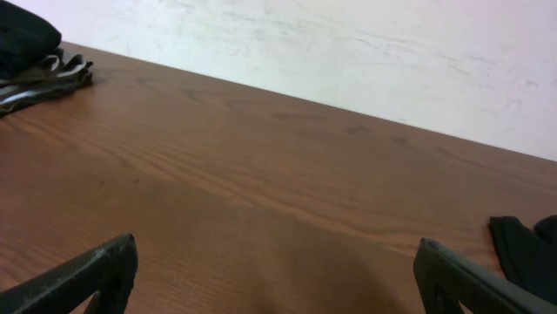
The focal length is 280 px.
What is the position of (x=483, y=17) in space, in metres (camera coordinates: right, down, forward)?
(0.342, -0.228, 0.461)

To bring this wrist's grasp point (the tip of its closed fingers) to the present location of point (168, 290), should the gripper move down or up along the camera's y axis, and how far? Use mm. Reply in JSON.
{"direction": "down", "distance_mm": 82}

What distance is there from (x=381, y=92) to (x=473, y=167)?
212 mm

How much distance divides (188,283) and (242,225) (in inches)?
3.29

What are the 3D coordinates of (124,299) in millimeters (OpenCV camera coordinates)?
(-48, 45, 88)

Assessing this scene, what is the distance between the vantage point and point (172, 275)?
255 mm

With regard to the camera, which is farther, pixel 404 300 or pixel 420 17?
pixel 420 17

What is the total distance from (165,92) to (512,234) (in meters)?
0.597

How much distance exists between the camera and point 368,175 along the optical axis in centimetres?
42.2

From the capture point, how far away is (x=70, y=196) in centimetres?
31.3

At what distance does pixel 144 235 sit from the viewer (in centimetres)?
28.6

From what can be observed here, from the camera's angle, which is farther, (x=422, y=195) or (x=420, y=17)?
(x=420, y=17)

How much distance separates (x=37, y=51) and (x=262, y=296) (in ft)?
1.679

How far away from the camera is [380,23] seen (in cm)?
50.7

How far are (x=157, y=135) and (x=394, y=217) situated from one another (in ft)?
1.171

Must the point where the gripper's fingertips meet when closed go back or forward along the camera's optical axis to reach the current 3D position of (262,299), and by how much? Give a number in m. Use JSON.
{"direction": "forward", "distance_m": 0.154}

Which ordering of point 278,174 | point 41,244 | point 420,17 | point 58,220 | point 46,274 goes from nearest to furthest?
1. point 46,274
2. point 41,244
3. point 58,220
4. point 278,174
5. point 420,17

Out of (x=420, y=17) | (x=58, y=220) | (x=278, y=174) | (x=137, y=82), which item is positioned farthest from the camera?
(x=137, y=82)

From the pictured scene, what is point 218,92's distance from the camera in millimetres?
591

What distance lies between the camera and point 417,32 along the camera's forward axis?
0.498 meters

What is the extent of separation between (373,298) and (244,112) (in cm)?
37.8

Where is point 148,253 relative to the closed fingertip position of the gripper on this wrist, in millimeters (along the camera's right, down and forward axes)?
(-122, 59, 175)

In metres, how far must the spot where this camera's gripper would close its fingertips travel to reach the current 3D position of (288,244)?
0.215

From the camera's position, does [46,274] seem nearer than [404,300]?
Yes

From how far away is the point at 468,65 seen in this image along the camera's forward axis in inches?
19.73

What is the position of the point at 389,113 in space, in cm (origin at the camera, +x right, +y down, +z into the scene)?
(23.5, -8.6, 58.3)

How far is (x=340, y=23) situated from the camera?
52.4cm
